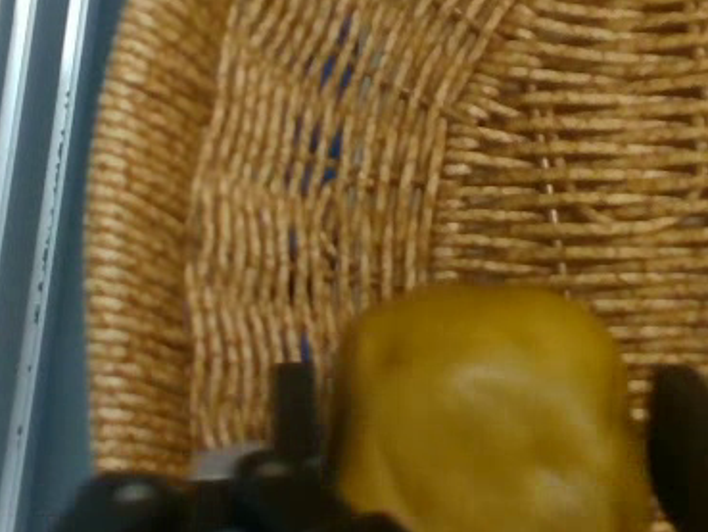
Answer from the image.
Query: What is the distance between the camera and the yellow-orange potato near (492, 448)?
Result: 17.4 centimetres.
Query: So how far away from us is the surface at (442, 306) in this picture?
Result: 18.6 centimetres.
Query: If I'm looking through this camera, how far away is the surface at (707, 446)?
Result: 15.6 centimetres.
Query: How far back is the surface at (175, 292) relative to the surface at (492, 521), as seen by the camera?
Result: 4.0 centimetres.
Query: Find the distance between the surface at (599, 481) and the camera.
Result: 17.1 centimetres.
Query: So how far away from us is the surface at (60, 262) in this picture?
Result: 42.3 centimetres.
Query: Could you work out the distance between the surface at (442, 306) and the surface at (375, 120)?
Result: 6.9 centimetres.
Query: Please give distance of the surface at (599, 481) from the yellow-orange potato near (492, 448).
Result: 1.6 centimetres.
